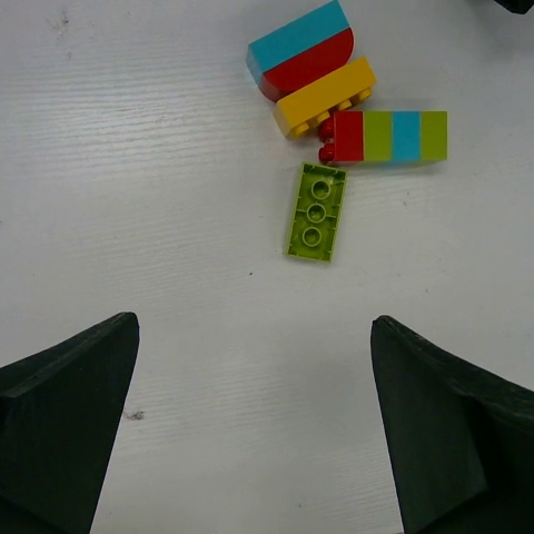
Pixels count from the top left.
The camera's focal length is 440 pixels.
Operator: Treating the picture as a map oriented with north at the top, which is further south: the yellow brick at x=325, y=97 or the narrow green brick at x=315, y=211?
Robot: The narrow green brick.
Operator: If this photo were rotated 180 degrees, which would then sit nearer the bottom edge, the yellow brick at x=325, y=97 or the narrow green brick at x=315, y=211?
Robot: The yellow brick.
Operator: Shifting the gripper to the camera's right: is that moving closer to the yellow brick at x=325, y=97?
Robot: Yes.
